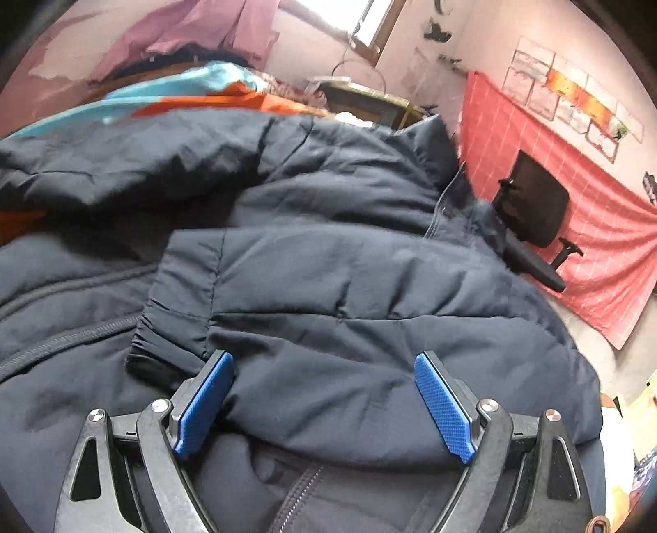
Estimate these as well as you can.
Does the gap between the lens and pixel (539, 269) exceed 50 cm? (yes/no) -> yes
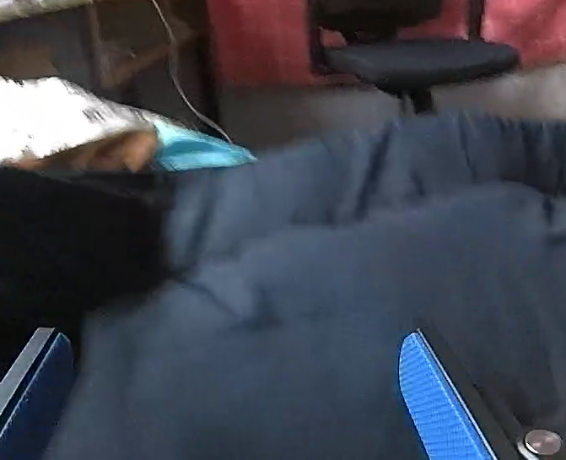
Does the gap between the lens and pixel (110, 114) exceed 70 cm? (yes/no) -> no
